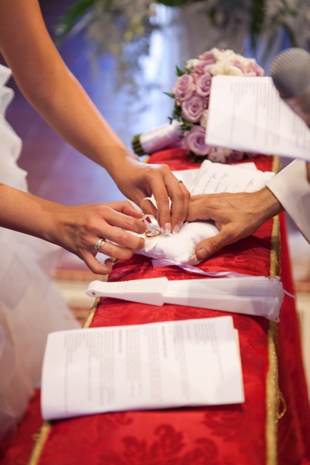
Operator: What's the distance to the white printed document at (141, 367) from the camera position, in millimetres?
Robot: 841 millimetres from the camera.
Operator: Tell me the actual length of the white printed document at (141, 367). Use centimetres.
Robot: Best guess, 21.0 centimetres.
